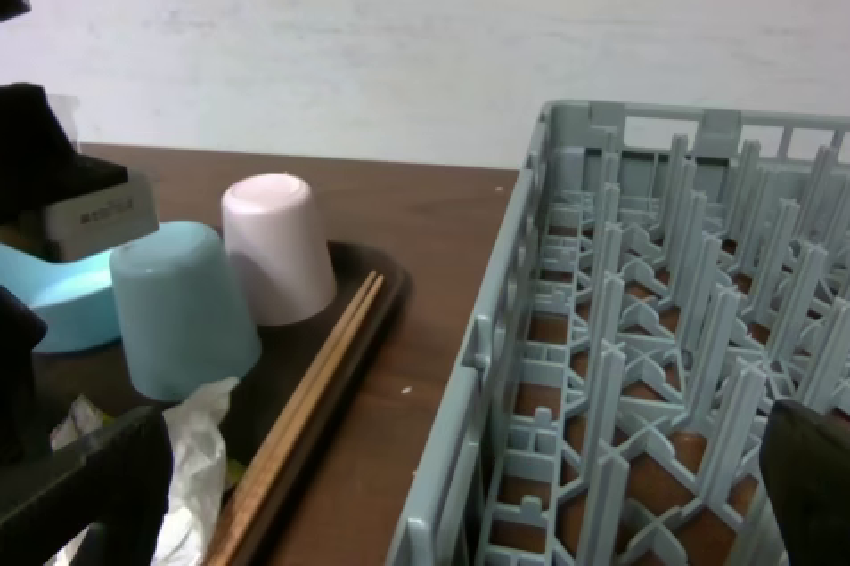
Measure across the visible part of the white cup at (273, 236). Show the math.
True span ≈ 9.9 cm
Edges: (258, 175), (294, 320)
Apparent span = √((294 - 258)² + (320 - 175)²) = 149 px
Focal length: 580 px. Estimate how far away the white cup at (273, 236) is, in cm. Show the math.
Distance from the camera = focal length · true span / apparent span = 580 · 9.9 / 149 = 38.5 cm
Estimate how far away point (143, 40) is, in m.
0.624
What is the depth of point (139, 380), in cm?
32.3
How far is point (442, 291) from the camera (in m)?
0.425
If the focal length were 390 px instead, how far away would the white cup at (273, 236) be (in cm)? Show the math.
Distance from the camera = focal length · true span / apparent span = 390 · 9.9 / 149 = 25.9 cm
